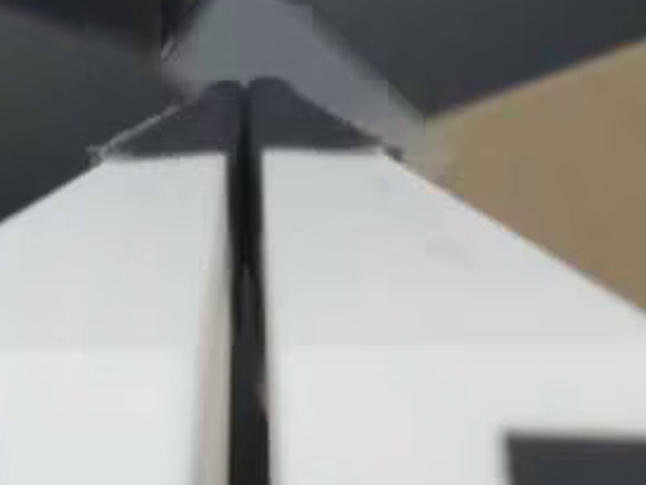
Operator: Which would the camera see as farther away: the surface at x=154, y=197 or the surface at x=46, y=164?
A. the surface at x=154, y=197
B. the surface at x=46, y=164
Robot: B
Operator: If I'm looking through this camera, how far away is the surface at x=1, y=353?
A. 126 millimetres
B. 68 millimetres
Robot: B
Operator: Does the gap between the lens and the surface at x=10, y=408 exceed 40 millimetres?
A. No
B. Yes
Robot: B
